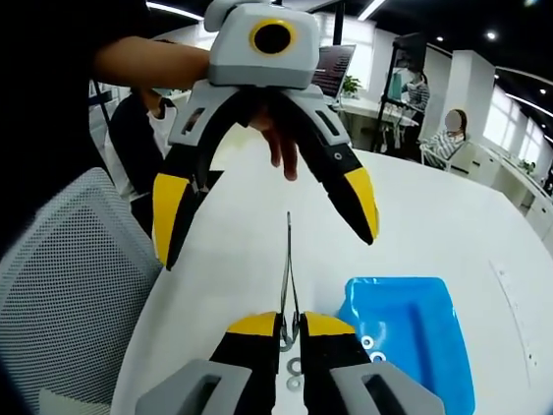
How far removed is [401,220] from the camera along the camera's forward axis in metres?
0.335

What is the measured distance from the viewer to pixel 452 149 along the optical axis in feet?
4.195

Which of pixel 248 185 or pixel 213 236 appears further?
pixel 248 185

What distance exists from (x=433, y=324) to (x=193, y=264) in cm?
30.0

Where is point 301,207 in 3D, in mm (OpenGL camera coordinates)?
(42, 1, -352)

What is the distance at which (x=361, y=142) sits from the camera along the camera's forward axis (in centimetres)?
238.5

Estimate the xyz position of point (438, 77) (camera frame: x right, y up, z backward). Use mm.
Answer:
(3081, 2670, -2525)

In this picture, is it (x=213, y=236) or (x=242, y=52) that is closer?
(x=242, y=52)

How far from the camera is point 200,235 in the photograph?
288mm

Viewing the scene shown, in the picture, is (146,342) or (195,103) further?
(146,342)

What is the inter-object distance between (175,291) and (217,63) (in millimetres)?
231

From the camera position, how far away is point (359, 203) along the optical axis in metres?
0.122

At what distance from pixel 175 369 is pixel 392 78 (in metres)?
2.028

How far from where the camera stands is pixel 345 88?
2462 mm

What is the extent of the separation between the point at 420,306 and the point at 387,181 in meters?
0.346

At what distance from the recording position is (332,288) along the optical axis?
8.86 inches

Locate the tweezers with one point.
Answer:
(289,266)

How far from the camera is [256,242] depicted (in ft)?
0.927
